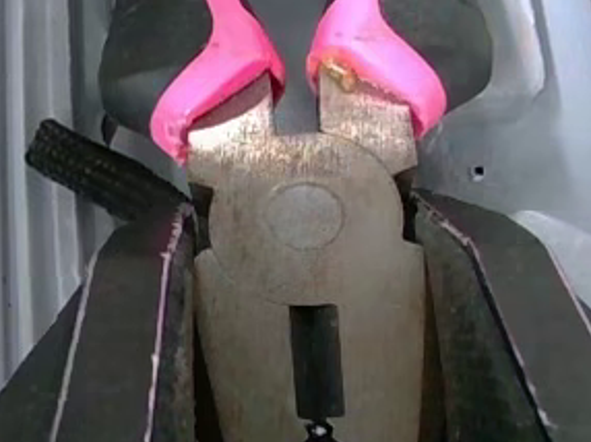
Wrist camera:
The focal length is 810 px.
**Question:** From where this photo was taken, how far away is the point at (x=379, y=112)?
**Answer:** From the viewpoint of this photo, the point at (x=379, y=112) is 9.8 cm away.

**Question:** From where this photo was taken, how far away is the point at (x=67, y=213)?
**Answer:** From the viewpoint of this photo, the point at (x=67, y=213) is 10.9 cm away.

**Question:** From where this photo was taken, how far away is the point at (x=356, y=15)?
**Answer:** From the viewpoint of this photo, the point at (x=356, y=15) is 10.0 cm away.

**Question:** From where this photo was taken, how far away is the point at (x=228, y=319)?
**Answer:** From the viewpoint of this photo, the point at (x=228, y=319) is 8.3 cm away.

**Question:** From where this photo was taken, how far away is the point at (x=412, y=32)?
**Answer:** From the viewpoint of this photo, the point at (x=412, y=32) is 10.0 cm away.

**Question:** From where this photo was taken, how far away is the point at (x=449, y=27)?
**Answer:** From the viewpoint of this photo, the point at (x=449, y=27) is 10.2 cm away.

